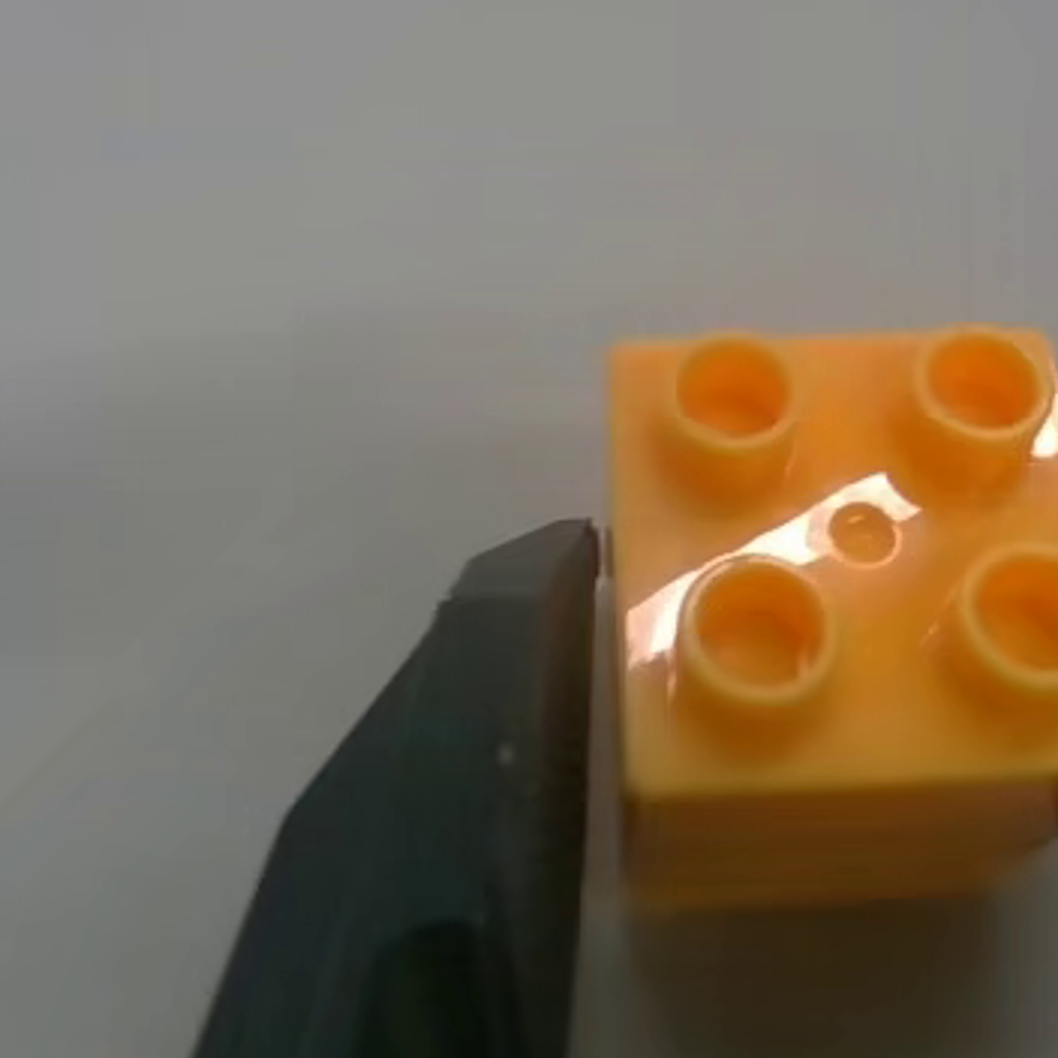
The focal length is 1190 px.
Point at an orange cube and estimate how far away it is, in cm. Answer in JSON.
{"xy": [879, 662], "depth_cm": 7.5}
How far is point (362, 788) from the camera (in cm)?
6.4
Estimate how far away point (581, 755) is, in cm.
8.2
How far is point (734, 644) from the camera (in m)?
0.07
